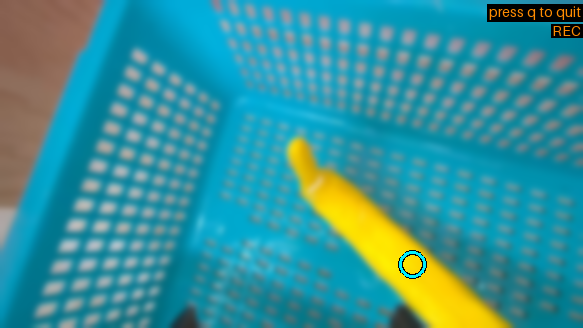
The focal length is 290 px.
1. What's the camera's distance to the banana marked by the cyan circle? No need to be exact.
About 6 inches.
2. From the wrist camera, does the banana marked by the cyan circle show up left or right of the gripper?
Right.
